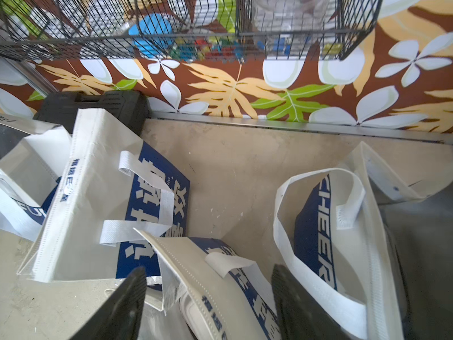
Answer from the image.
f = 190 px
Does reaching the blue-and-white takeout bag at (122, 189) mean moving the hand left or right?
left
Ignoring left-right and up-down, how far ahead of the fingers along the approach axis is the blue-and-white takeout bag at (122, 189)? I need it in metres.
around 0.165 metres
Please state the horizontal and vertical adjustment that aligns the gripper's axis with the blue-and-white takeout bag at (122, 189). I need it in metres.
0.121 metres left, then 0.055 metres down
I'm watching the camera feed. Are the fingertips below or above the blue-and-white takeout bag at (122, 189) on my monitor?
below
